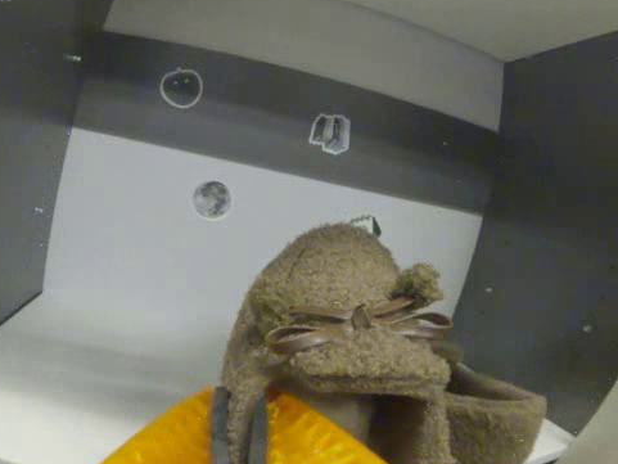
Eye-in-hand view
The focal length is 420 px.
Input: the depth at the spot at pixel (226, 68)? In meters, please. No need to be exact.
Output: 0.40 meters
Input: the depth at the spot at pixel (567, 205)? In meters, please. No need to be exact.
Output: 0.40 meters
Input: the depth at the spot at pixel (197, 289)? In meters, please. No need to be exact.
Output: 0.46 meters
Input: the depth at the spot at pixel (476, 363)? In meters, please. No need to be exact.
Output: 0.49 meters
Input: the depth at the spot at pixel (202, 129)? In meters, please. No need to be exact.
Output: 0.41 meters
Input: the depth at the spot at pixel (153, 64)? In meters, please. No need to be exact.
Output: 0.38 meters
